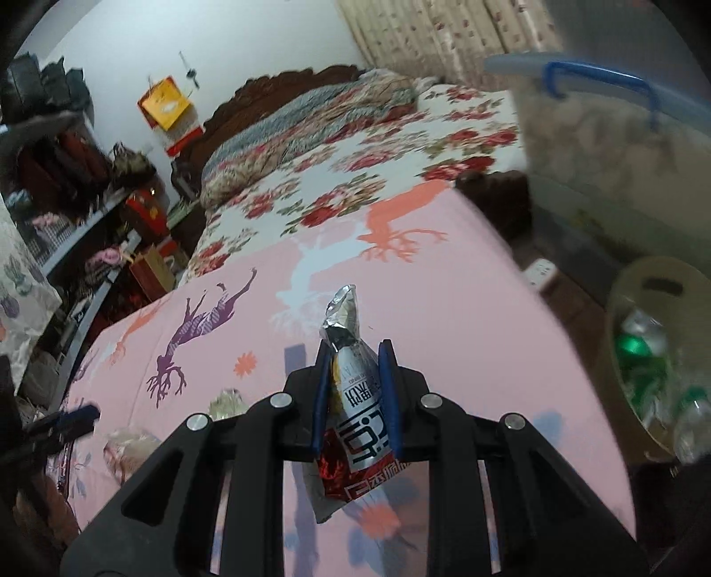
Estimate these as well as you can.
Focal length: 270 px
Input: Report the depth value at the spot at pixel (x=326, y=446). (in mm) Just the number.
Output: 84
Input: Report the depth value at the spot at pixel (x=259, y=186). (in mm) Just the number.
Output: 1166
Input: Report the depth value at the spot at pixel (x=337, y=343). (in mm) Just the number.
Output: 109
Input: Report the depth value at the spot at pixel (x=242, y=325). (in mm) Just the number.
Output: 325
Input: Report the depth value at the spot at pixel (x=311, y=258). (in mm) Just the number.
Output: 385
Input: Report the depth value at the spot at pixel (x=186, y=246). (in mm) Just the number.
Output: 1839
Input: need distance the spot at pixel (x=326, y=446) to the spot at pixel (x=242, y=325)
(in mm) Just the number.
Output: 275
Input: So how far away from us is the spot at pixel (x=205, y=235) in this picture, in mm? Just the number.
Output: 978
